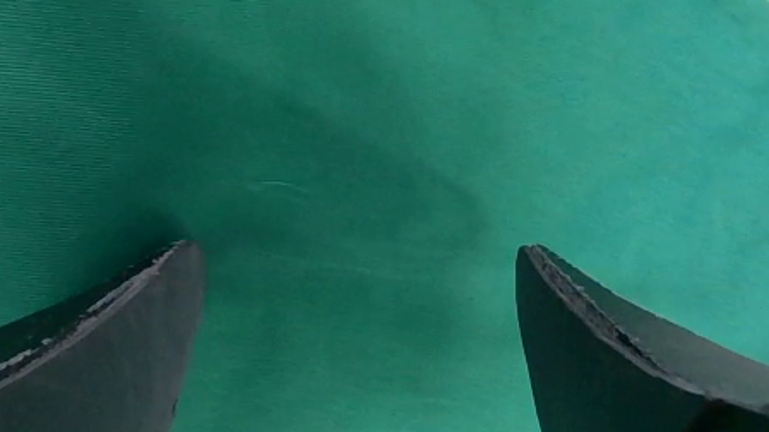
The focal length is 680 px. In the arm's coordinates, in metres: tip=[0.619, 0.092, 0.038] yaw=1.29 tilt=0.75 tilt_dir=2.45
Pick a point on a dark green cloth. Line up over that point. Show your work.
Dark green cloth: pixel (338, 21)
Where the gripper would land: (342, 239)
Error right in the image ≈ -0.002 m
Error up in the image ≈ 0.050 m
Image right, in the arm's axes = (cos(yaw), sin(yaw)) = (cos(1.29), sin(1.29)) = (0.277, 0.961)
Image up, in the arm's axes = (-sin(yaw), cos(yaw)) = (-0.961, 0.277)
Move = error right * image right + error up * image up = -0.002 * (0.277, 0.961) + 0.050 * (-0.961, 0.277) = (-0.049, 0.012) m
Target = tip + move = (0.619, 0.092) + (-0.049, 0.012) = (0.570, 0.104) m
Length of the move = sqrt((-0.049)^2 + 0.012^2) = 0.050 m
Lined up already (within 0.02 m)? 0.050 >= 0.02, so no
